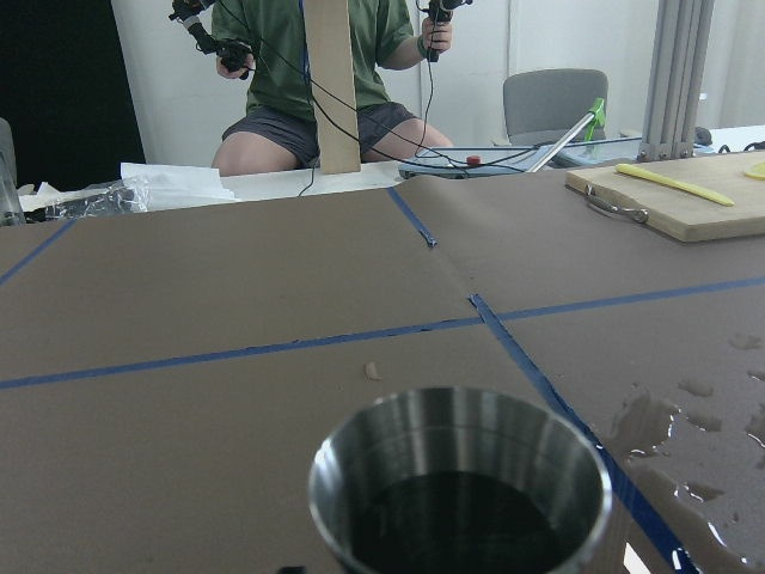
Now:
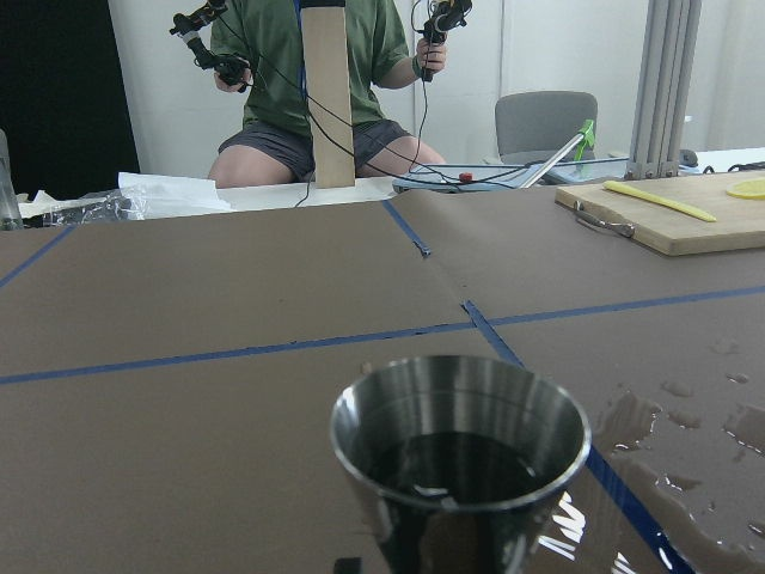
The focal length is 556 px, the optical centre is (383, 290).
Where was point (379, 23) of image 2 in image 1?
[382, 3]
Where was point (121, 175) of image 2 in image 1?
[123, 165]
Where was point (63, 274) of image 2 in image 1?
[63, 271]
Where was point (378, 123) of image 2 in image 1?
[383, 106]
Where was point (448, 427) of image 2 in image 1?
[447, 466]
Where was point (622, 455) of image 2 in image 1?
[638, 461]
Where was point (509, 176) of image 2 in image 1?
[518, 158]
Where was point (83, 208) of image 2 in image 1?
[85, 200]
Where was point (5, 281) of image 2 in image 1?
[4, 279]
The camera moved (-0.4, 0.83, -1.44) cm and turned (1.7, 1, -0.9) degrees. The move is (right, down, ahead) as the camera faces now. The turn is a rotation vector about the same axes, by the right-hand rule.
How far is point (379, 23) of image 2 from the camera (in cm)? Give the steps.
Match in image 1: (382, 3)
Lens distortion: small
Without the rotation = (382, 3) rotated by (-1.7, -1, 0.9) degrees = (377, 23)
Disparity in x = 377 - 379 = -2 px, too small to triangulate
Depth ≈ 164.9 cm
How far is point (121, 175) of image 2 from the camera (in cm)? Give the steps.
Match in image 1: (123, 165)
Lens distortion: small
Without the rotation = (123, 165) rotated by (-1.7, -1, 0.9) degrees = (115, 177)
Disparity in x = 115 - 121 = -6 px, too small to triangulate
Depth ≈ 106.7 cm
